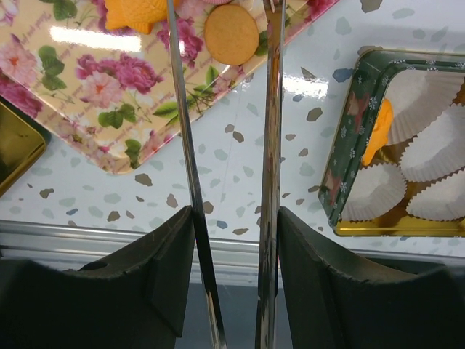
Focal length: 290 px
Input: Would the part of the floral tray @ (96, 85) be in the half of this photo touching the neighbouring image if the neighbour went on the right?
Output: no
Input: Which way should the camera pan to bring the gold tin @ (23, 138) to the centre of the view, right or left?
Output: left
